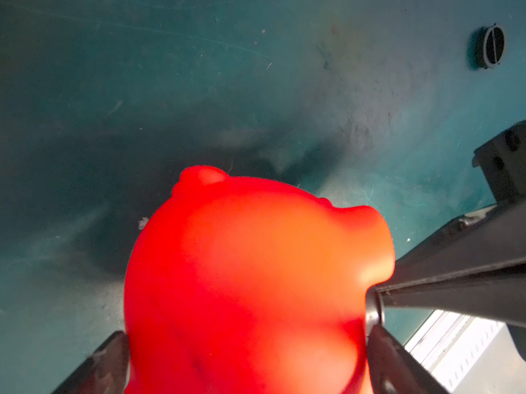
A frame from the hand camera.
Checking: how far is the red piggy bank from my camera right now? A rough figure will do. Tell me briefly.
That's 9 cm.
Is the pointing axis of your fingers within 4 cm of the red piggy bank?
Yes
